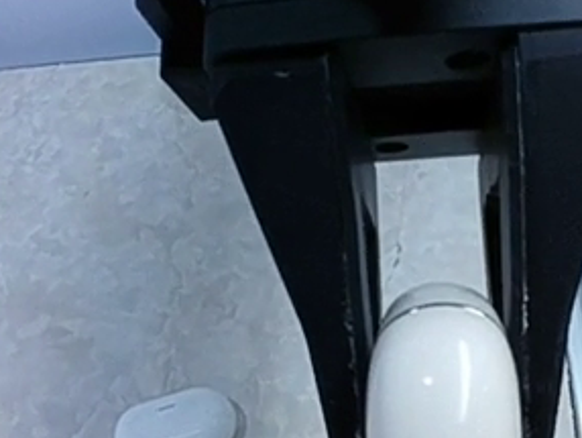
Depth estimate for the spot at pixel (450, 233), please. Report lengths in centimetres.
Roughly 45.6 cm
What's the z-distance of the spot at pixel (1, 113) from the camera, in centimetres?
Roughly 64.6 cm
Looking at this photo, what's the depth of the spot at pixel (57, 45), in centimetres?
Roughly 77.0 cm
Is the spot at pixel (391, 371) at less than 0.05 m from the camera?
No
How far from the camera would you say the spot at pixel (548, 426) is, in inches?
Roughly 4.3 in
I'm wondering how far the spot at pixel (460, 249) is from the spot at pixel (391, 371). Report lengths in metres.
Roughly 0.361 m
